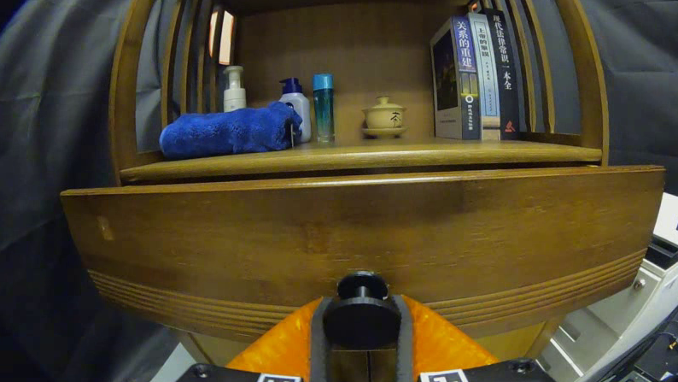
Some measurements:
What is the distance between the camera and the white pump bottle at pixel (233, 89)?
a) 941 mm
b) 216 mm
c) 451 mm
c
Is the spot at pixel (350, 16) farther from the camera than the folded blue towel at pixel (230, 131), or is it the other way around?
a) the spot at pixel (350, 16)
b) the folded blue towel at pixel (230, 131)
a
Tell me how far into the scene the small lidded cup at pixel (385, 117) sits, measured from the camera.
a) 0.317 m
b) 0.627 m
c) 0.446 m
c
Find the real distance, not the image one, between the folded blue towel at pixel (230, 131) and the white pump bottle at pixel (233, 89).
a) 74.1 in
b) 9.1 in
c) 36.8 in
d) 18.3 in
b
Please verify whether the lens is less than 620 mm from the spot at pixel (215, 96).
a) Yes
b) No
a
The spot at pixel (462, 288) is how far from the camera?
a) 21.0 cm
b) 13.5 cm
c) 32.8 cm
b
